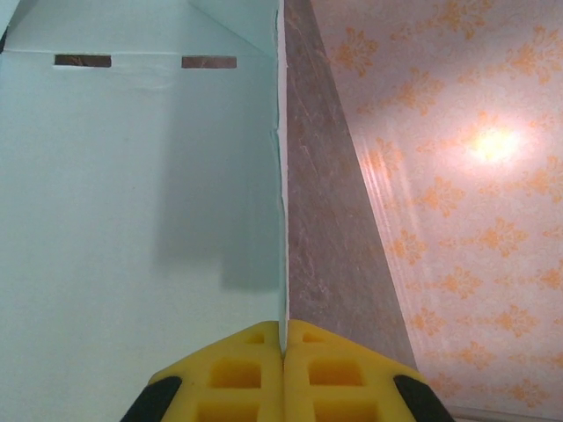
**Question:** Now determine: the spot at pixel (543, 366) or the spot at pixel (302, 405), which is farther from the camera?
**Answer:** spot at pixel (543, 366)

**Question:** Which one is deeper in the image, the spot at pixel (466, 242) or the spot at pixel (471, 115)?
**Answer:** spot at pixel (466, 242)

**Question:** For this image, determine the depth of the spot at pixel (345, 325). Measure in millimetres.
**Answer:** 364

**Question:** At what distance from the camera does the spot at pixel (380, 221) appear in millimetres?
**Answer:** 518

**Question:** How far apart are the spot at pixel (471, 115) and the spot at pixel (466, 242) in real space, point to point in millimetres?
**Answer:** 176

